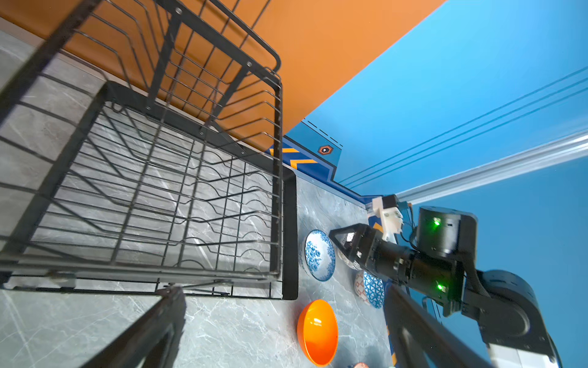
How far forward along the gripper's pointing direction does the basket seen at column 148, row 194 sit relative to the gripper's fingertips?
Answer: 10.2 in
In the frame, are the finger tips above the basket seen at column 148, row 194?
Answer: no
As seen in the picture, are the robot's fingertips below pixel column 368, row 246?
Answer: yes
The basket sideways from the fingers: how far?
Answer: 9.6 in to the left
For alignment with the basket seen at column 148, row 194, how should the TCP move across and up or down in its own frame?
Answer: 9.6 in to the left / 3.9 in down
